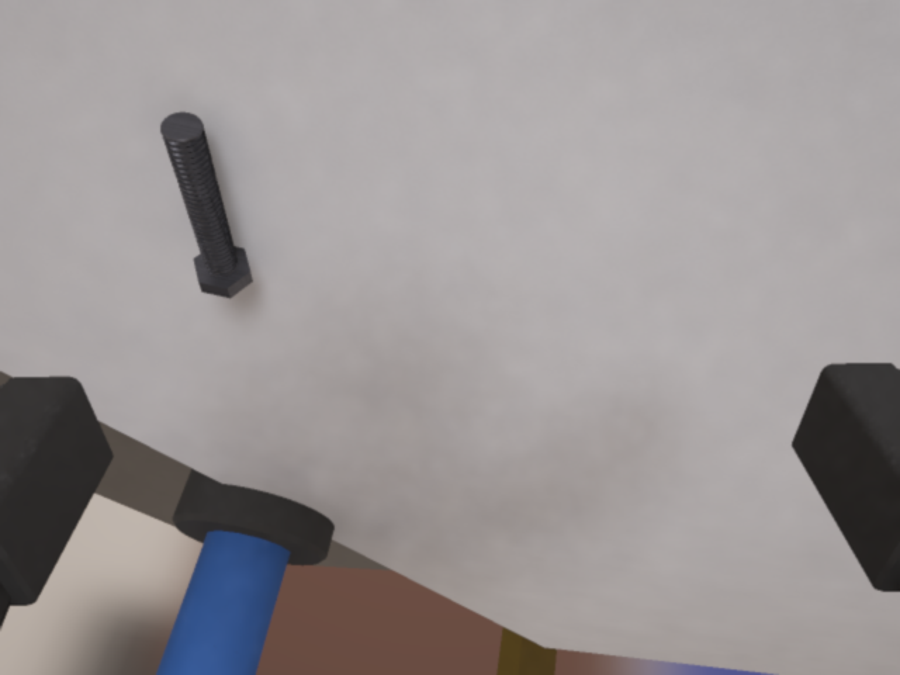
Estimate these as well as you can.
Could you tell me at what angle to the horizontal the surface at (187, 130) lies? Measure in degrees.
approx. 90 deg
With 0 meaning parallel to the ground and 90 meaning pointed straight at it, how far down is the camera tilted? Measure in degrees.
approx. 31 deg
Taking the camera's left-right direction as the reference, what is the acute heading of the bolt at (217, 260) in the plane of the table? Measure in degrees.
approx. 83 deg
